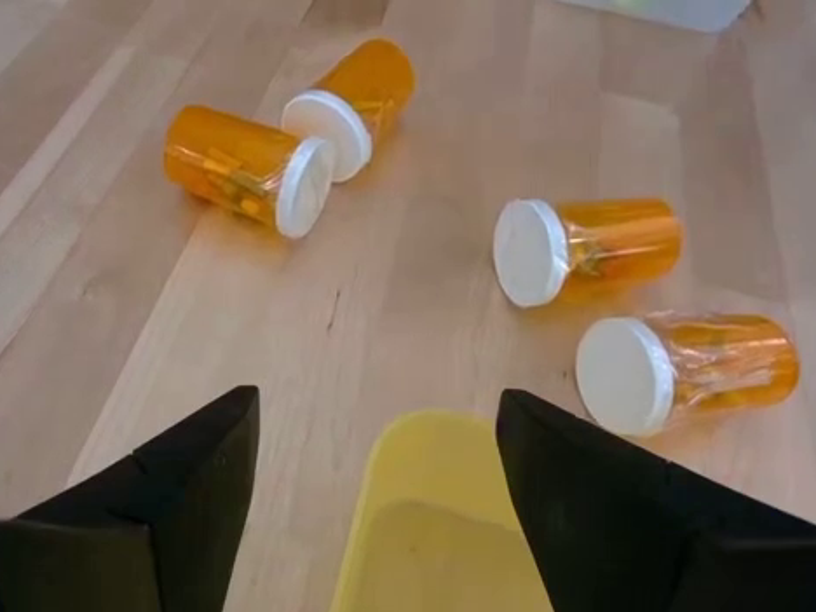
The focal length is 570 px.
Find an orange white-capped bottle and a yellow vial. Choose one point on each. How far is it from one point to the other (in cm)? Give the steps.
Orange white-capped bottle: pixel (581, 250), depth ≈ 23.1 cm
Yellow vial: pixel (251, 168), depth ≈ 24.5 cm
Gap in the image plane ≈ 14.2 cm
Depth gap = 24.5 - 23.1 = 1.4 cm
Total distance = √(gap in the image plane² + depth gap²) = √(14.2² + 1.4²) = 14.3 cm
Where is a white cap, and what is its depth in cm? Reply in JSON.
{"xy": [625, 368], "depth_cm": 21.2}
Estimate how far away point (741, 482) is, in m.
0.226
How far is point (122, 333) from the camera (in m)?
0.239
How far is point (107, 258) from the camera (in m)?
0.257
